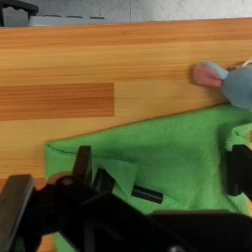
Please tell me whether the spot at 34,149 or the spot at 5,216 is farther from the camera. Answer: The spot at 34,149
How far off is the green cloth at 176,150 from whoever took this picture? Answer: 9.3 in
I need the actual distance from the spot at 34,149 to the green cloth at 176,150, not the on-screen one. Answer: 5.2 in
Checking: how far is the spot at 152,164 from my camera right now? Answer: 9.5 in
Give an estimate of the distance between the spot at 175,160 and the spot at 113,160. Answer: 2.3 in
